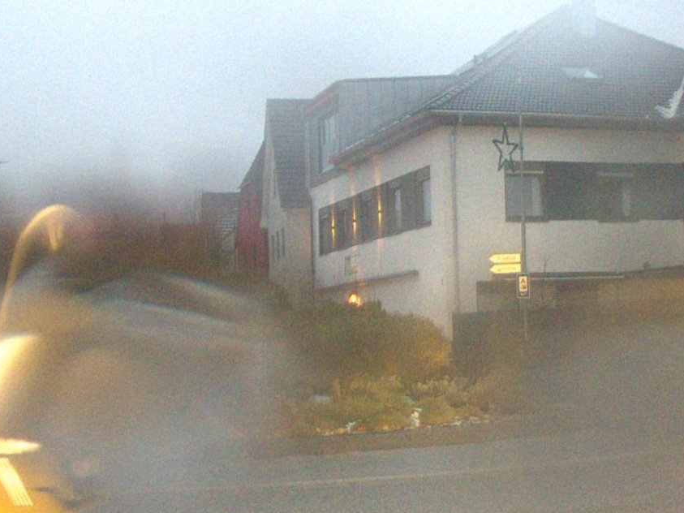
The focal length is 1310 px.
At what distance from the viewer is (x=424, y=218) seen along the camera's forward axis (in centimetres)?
4062

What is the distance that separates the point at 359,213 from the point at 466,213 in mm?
8863

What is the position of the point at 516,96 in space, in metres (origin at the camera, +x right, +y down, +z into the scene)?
(5.27, -4.58, 39.47)

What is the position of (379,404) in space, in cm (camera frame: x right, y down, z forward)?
(44, 164, 1522)

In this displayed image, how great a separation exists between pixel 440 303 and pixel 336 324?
23.8 meters

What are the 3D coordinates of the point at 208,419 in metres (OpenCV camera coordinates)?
(-1.42, 1.65, 13.95)

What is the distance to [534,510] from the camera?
9.82 metres

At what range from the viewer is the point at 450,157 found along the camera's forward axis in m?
38.4

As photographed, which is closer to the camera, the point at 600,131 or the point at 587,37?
the point at 600,131

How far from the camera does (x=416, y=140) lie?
133ft

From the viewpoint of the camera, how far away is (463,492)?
10.9 m

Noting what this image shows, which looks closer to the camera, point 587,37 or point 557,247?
point 557,247

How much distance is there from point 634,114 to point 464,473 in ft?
97.1

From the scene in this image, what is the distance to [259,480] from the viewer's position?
11615mm

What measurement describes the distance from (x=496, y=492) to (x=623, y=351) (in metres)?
23.7

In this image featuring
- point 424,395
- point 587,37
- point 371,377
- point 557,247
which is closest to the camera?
point 371,377

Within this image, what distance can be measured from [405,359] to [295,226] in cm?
3887

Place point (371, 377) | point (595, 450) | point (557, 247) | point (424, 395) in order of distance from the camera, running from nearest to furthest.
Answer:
1. point (595, 450)
2. point (371, 377)
3. point (424, 395)
4. point (557, 247)

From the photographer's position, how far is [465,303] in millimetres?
38264

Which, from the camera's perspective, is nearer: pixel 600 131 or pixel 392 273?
pixel 600 131

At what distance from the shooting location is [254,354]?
17404mm

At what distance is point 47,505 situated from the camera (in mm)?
8746

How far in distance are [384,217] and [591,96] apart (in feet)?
26.1
